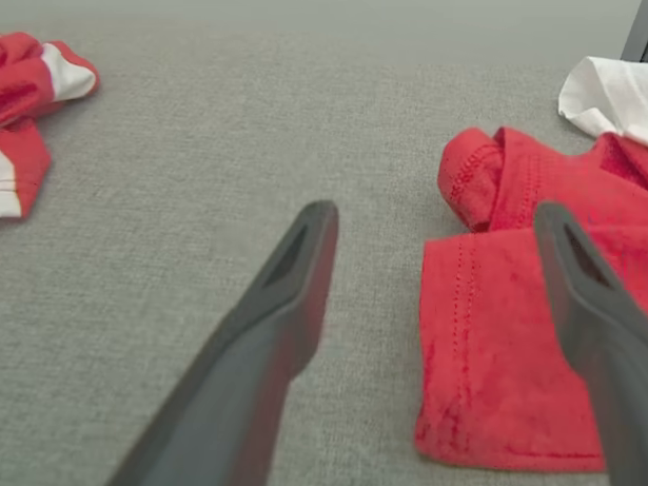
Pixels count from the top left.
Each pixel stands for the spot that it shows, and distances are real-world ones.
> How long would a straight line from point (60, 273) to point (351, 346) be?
11.5 cm
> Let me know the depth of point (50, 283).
22.2 cm
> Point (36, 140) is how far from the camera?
27.7 cm
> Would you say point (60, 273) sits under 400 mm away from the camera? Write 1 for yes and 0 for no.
1
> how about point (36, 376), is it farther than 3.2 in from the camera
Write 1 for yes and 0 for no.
1
